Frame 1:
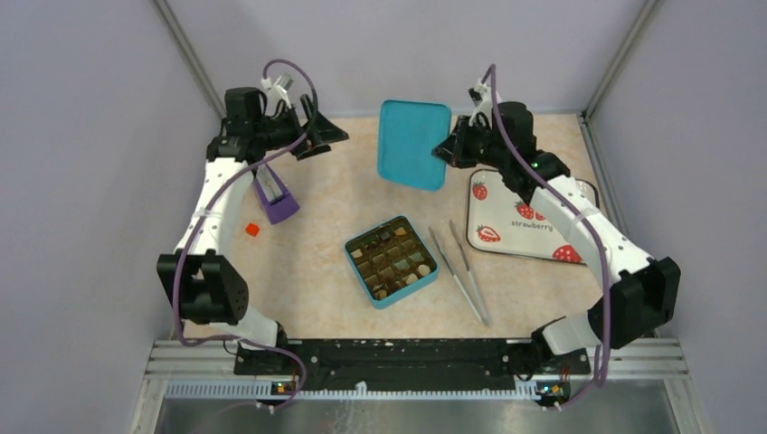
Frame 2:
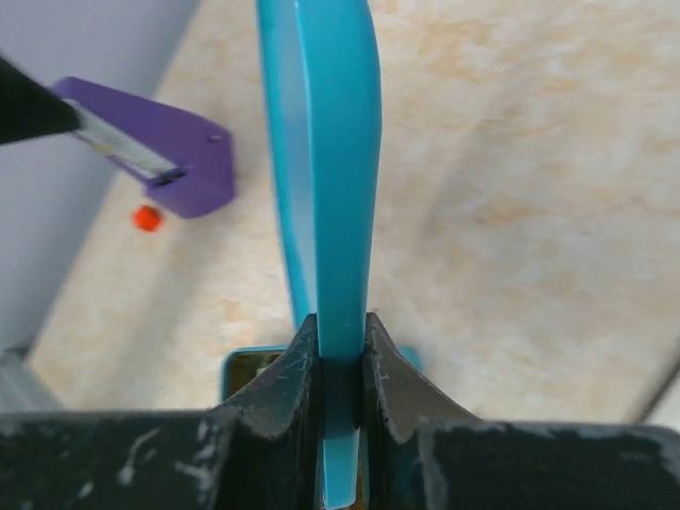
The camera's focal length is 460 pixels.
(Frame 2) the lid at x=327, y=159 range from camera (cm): 7.0
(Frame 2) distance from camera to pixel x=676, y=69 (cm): 36.5
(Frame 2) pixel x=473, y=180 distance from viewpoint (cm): 43.1
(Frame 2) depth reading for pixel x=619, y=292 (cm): 34.8
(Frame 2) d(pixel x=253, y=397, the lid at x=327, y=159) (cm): 4.3
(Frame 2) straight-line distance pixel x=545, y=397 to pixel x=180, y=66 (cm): 67.2
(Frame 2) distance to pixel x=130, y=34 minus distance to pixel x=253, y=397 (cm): 62.4
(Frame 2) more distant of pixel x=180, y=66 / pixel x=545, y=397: pixel x=180, y=66
